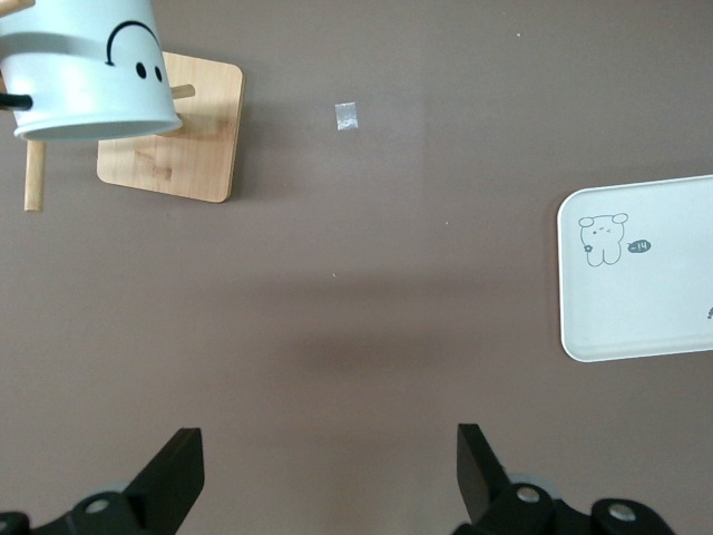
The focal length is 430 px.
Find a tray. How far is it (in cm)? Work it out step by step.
Position in the image: (635, 240)
Endpoints: (634, 184), (639, 355)
Apparent span = √((639 - 634)² + (355 - 184)²) = 171 px
True span ≈ 21.9 cm
Distance from the camera = focal length · true span / apparent span = 430 · 21.9 / 171 = 55.1 cm
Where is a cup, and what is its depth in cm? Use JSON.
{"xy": [82, 67], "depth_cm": 23.9}
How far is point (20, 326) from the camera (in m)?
0.569
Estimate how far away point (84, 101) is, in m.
0.241
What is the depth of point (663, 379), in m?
0.561
